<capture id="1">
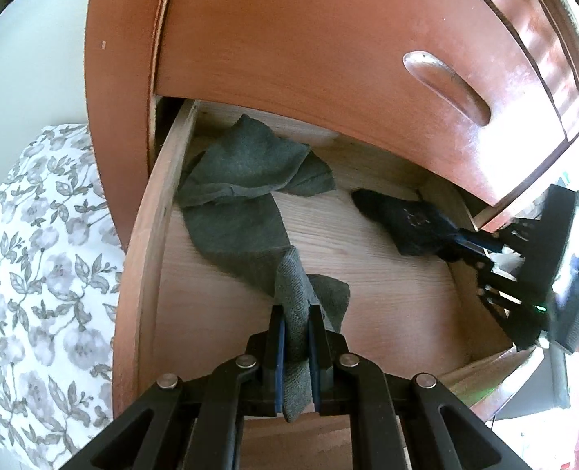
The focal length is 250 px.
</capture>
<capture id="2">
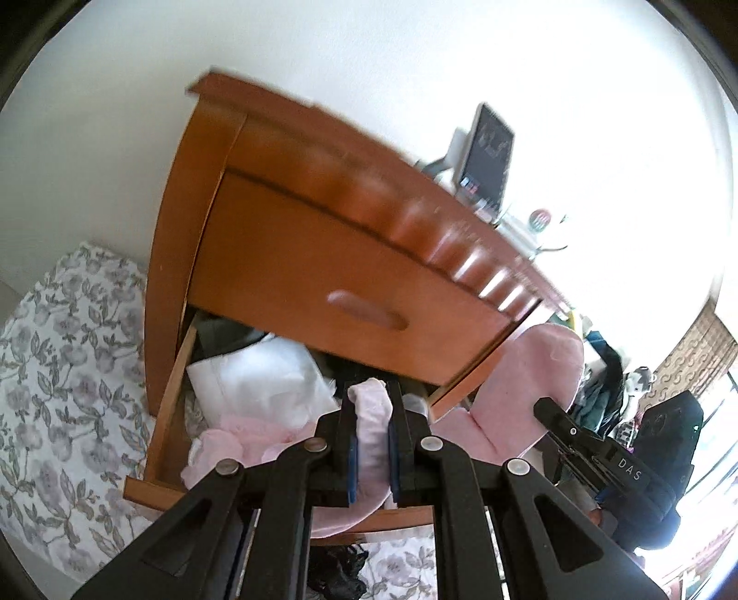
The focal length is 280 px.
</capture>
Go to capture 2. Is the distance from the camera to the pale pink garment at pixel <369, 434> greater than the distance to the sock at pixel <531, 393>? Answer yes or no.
No
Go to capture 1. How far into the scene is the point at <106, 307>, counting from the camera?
0.265 m
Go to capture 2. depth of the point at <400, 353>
0.349 m
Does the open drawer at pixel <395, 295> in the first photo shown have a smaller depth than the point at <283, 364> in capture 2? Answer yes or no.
Yes
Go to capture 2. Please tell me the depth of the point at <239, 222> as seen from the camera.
0.212 m
